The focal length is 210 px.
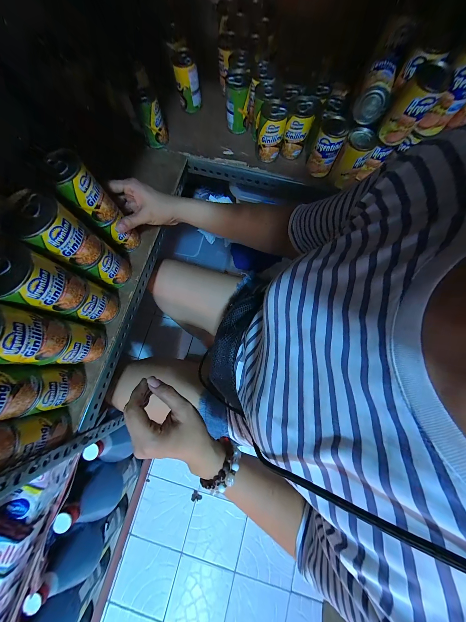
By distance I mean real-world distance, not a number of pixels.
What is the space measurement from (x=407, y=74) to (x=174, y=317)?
62.5 centimetres

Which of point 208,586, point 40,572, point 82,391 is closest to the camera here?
point 82,391

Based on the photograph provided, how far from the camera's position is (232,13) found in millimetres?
482

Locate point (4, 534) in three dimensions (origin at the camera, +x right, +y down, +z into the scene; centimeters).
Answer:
(-41.0, 40.2, 37.6)

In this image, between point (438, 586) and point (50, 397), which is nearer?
point (438, 586)

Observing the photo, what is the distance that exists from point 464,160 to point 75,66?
0.678 m

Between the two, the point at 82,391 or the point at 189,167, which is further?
the point at 189,167

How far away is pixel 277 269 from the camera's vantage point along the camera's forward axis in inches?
28.26

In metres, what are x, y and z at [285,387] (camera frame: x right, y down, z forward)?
(0.051, 0.073, 0.201)

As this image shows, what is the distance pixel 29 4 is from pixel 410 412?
0.764m

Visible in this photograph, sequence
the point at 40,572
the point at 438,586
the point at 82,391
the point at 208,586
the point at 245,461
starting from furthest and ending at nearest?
the point at 208,586, the point at 40,572, the point at 82,391, the point at 245,461, the point at 438,586

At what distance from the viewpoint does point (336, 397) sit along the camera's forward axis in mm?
166

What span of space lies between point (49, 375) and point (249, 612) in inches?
42.30

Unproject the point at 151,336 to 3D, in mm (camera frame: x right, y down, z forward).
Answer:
(-375, 118, 966)

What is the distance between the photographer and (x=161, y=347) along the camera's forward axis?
989mm

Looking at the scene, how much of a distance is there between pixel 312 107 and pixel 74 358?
0.608 metres

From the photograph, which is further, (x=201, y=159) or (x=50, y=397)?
(x=201, y=159)

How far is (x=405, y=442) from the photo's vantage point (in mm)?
124

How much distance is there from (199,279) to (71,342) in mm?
305

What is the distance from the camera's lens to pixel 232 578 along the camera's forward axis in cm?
72.2

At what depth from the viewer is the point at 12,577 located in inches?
14.86

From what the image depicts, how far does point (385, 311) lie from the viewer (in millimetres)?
155

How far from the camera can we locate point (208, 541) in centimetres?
77.6
